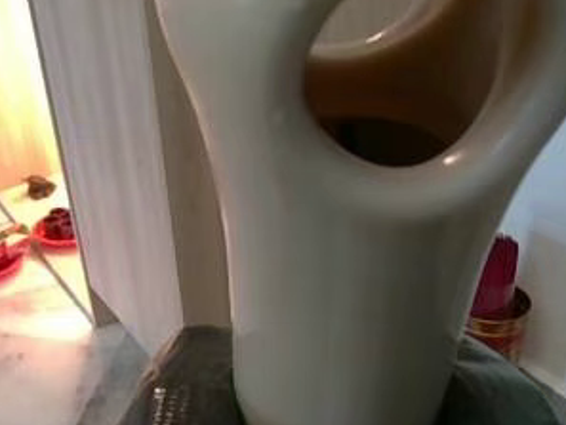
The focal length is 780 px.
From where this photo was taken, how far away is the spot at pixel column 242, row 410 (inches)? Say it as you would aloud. three inches
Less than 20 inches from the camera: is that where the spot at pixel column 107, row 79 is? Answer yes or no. no
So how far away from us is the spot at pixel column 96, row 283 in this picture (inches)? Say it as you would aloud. fifty-one inches
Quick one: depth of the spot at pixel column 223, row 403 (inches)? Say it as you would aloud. three inches
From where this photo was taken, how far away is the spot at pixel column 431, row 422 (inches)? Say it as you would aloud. three inches
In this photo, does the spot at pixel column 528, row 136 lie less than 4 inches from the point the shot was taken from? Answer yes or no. yes
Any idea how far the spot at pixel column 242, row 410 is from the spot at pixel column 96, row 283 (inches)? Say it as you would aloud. fifty inches
